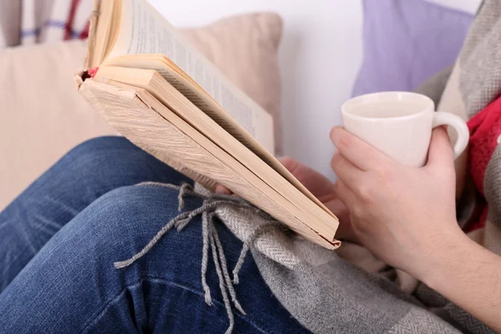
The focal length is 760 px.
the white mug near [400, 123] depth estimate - 61.5cm.
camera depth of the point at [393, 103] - 67.9cm.
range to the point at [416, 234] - 65.0cm.
